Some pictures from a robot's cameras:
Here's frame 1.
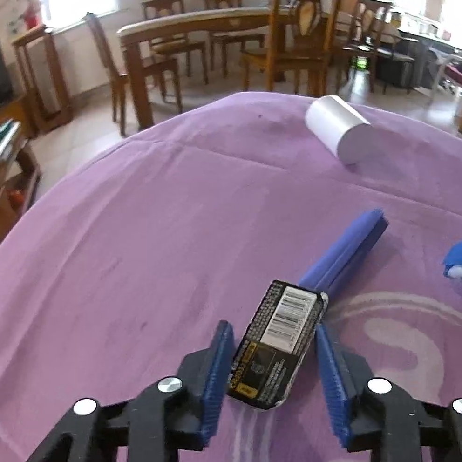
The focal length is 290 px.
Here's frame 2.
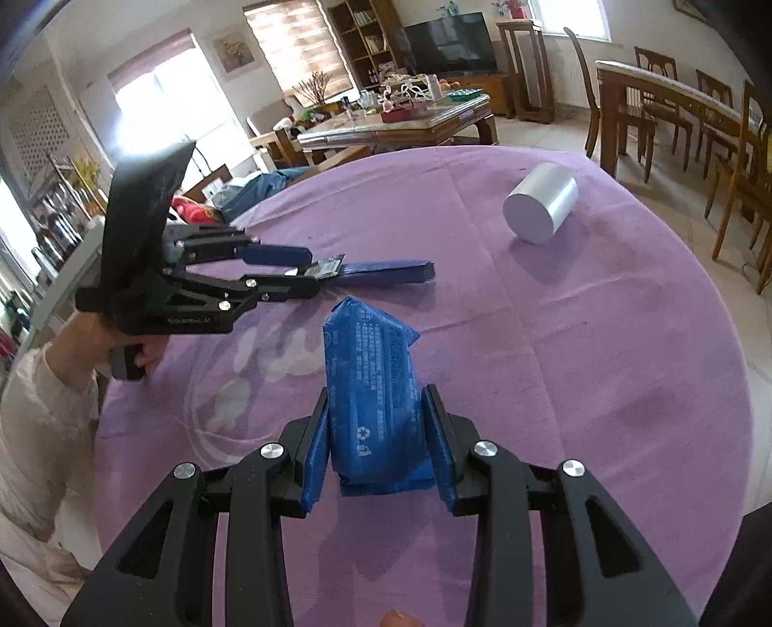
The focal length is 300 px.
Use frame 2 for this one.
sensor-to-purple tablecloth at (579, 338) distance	12 centimeters
